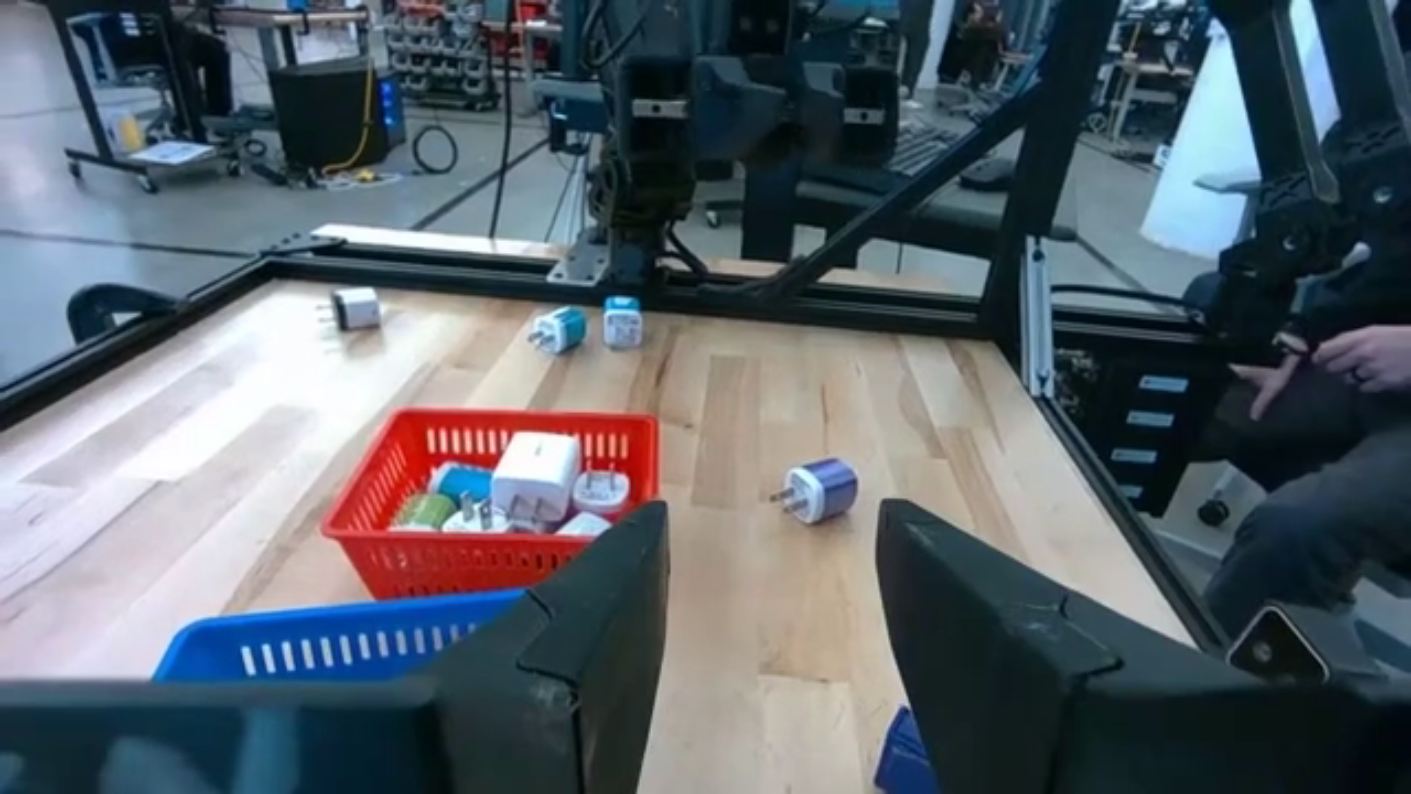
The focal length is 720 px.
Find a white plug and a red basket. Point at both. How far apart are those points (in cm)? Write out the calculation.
White plug: pixel (536, 473), depth ≈ 37.5 cm
Red basket: pixel (408, 563), depth ≈ 33.9 cm
Difference in the image plane ≈ 6.6 cm
Depth difference = 37.5 - 33.9 = 3.6 cm
Total distance = √(difference in the image plane² + depth difference²) = √(6.6² + 3.6²) = 7.5 cm
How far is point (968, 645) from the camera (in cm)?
7.7
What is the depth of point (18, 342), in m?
2.354
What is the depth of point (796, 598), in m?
0.384
